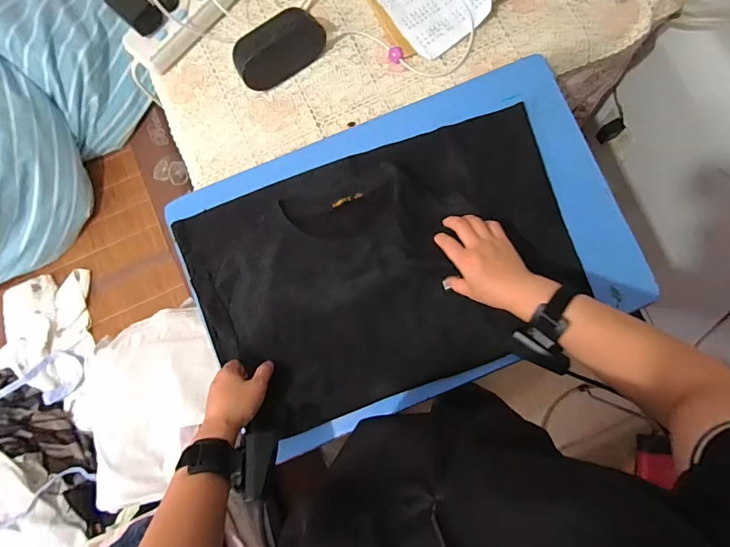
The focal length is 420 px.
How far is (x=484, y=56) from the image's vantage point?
24.88 inches

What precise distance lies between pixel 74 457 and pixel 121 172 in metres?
0.64

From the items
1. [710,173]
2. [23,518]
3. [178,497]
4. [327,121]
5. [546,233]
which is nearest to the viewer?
[178,497]

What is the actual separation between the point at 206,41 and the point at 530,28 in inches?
19.92

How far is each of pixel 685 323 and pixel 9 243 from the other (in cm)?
151.8

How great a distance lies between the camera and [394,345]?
58.0 centimetres

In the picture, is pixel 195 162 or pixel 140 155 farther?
pixel 140 155

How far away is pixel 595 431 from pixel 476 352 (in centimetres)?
94.6

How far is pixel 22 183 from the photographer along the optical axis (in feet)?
3.00

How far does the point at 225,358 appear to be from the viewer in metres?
0.60

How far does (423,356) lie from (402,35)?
1.601ft

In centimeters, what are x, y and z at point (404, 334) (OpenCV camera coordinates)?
(5.8, 8.4, 57.8)

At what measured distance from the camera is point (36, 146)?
921mm

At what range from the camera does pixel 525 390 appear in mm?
1293

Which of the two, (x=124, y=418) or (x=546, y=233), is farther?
(x=124, y=418)

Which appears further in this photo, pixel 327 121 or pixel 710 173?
pixel 710 173

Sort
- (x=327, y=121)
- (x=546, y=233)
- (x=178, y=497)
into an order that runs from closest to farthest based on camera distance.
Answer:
(x=178, y=497) < (x=546, y=233) < (x=327, y=121)

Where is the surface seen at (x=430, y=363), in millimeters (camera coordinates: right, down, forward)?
(92, 123, 569)

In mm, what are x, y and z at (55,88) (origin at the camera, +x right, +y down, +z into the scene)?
(-642, -389, 947)

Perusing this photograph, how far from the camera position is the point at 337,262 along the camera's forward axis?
592mm

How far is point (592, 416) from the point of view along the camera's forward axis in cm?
122.2

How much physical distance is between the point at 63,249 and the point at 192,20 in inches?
25.46

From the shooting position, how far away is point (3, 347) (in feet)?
3.41
